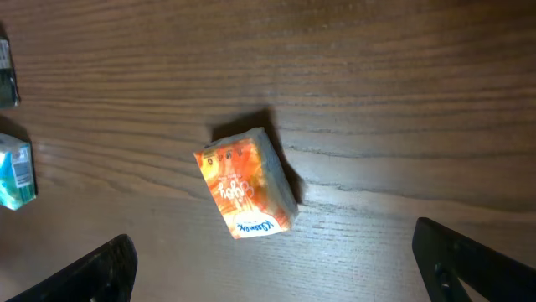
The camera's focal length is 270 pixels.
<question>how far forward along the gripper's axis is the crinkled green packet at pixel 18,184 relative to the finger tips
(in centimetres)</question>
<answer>around 17.1 centimetres</answer>
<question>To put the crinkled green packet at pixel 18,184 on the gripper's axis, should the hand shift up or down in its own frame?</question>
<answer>down</answer>
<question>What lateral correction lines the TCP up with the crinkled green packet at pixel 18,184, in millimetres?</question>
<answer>left 265 millimetres</answer>
